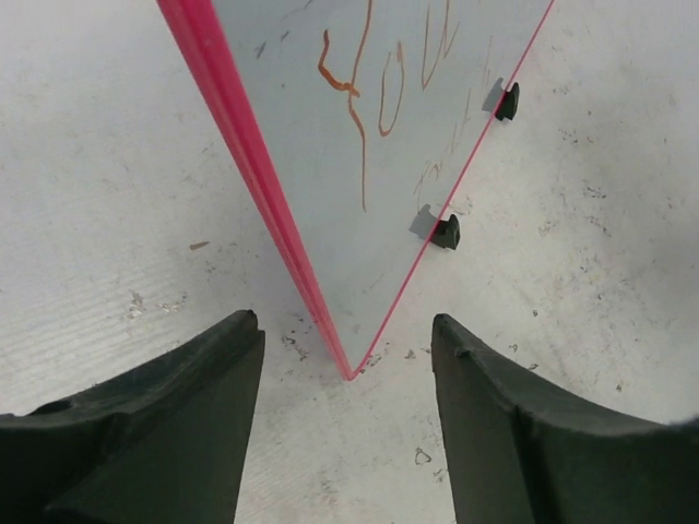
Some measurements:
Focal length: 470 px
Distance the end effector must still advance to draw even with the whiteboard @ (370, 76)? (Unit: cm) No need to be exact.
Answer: 4 centimetres
